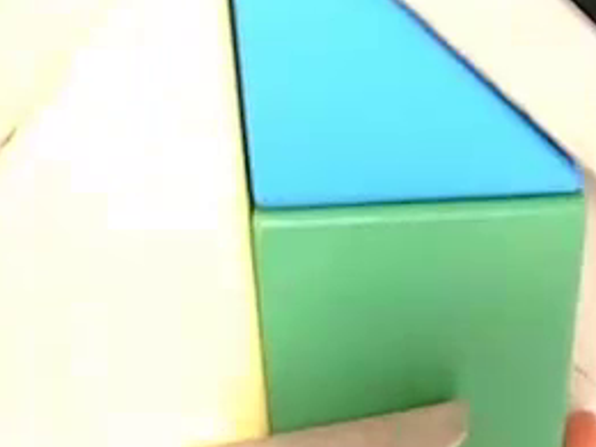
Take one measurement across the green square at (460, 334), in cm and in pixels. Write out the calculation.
Physical size ≈ 3.7 cm
Edge pixels: (264, 345), (573, 329)
Size in the image = √((573 − 264)² + (345 − 329)²) = 309 px
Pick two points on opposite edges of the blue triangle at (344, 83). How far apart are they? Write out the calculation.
Physical size ≈ 2.4 cm
Edge pixels: (253, 183), (410, 13)
Size in the image = √((410 − 253)² + (183 − 13)²) = 231 px
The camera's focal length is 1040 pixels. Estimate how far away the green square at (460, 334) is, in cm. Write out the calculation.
Distance = focal length × physical size ÷ size in the image = 1040 × 3.7 ÷ 309 = 12.5 cm
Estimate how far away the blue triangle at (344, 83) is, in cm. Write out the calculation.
Distance = focal length × physical size ÷ size in the image = 1040 × 2.4 ÷ 231 = 10.8 cm
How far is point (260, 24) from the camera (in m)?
0.106
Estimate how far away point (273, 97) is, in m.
0.111
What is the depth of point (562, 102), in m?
0.110
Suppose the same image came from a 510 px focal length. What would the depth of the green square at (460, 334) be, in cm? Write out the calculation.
Distance = focal length × physical size ÷ size in the image = 510 × 3.7 ÷ 309 = 6.1 cm
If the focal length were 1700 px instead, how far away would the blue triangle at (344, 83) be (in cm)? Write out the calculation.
Distance = focal length × physical size ÷ size in the image = 1700 × 2.4 ÷ 231 = 17.7 cm
